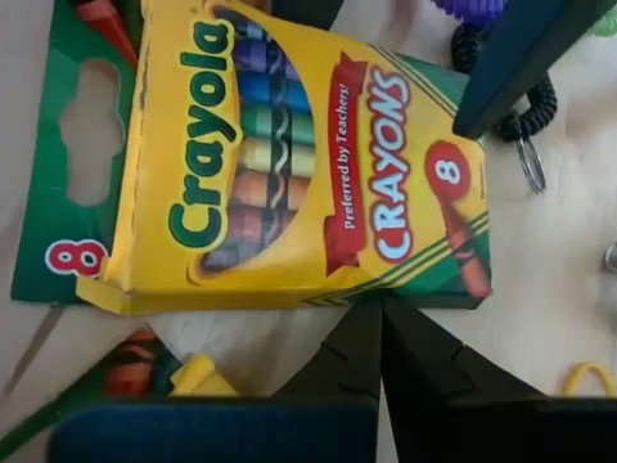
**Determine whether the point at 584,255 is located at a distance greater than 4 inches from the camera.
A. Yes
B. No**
A

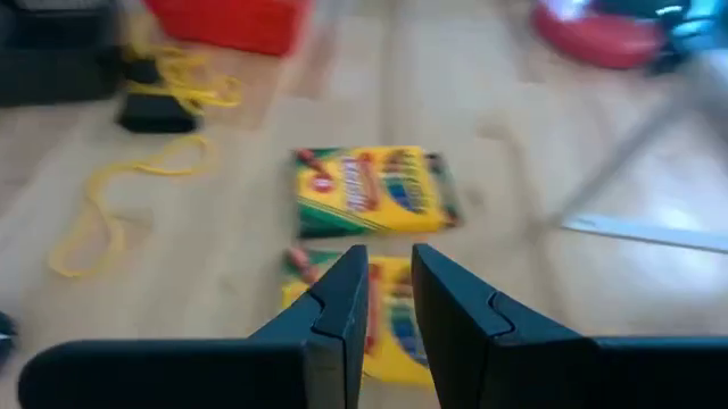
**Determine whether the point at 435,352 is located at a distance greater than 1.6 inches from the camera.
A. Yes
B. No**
A

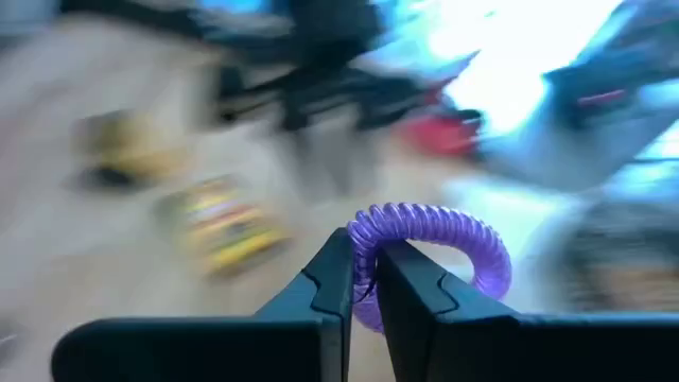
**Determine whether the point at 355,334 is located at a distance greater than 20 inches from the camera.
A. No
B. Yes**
A

